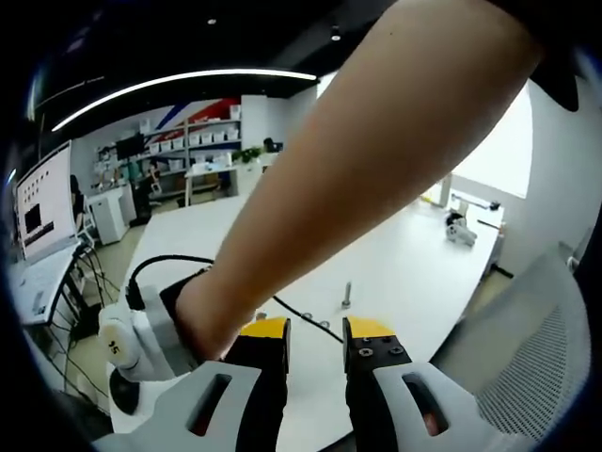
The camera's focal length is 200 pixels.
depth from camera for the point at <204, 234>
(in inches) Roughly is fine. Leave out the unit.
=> 26
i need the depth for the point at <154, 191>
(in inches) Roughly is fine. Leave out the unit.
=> 133
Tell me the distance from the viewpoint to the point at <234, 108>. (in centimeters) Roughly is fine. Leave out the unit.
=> 429
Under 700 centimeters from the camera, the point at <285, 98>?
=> Yes
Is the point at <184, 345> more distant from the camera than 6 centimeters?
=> Yes
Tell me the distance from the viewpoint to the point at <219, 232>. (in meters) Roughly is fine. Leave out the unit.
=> 0.69
